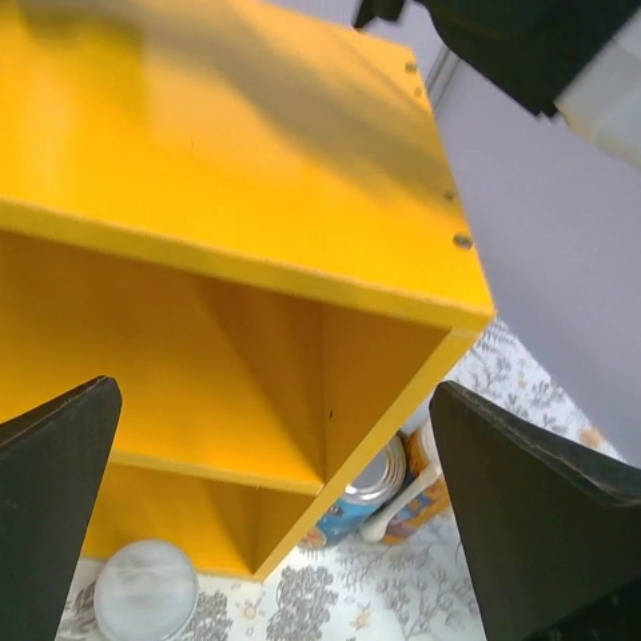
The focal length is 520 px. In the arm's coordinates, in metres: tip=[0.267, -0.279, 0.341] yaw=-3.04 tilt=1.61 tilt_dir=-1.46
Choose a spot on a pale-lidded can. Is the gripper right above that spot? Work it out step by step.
Pale-lidded can: at (146, 588)
Spot straight below the gripper: (158, 616)
Error right in the image ≈ -0.011 m
Error up in the image ≈ 0.016 m
Image right, in the arm's axes = (cos(yaw), sin(yaw)) = (cos(-3.04), sin(-3.04)) = (-0.995, -0.101)
Image up, in the arm's axes = (-sin(yaw), cos(yaw)) = (0.101, -0.995)
Move = error right * image right + error up * image up = -0.011 * (-0.995, -0.101) + 0.016 * (0.101, -0.995) = (0.013, -0.015) m
Target = tip + move = (0.267, -0.279) + (0.013, -0.015) = (0.280, -0.294) m
Length of the move = sqrt(0.013^2 + (-0.015)^2) = 0.01985 m
Lined up (within 0.02 m)? 0.01985 < 0.02, so yes
